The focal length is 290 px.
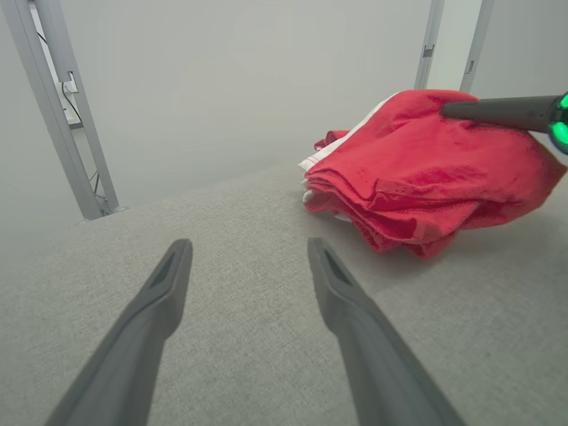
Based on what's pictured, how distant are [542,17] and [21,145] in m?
1.181

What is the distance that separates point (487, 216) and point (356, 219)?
0.094 metres

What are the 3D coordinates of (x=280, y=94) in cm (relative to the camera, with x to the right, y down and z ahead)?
(-0.9, -28.3, 70.8)

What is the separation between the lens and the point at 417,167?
23.0cm

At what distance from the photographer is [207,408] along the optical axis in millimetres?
130

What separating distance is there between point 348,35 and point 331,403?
2.727 feet

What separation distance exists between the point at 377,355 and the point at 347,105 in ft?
2.858

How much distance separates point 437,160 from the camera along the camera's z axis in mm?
232

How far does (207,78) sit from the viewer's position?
58.7 centimetres

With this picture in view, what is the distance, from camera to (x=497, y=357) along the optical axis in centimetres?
16.4

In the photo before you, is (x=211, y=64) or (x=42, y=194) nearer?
(x=42, y=194)

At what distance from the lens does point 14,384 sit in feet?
0.434

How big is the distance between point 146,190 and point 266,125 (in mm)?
324

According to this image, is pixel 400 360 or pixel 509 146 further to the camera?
pixel 509 146

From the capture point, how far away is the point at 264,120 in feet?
2.331

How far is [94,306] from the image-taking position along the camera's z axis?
182 millimetres

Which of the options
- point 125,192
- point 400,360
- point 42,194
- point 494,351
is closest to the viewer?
point 400,360

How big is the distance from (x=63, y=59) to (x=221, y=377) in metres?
0.547

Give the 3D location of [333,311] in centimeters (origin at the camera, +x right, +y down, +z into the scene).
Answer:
(1.4, 2.8, 8.3)

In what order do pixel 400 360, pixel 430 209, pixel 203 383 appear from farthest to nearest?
pixel 430 209
pixel 203 383
pixel 400 360

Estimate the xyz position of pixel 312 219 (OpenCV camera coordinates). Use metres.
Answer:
(0.027, 0.006, 0.281)

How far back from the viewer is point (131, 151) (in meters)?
0.554

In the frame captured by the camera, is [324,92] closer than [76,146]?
No
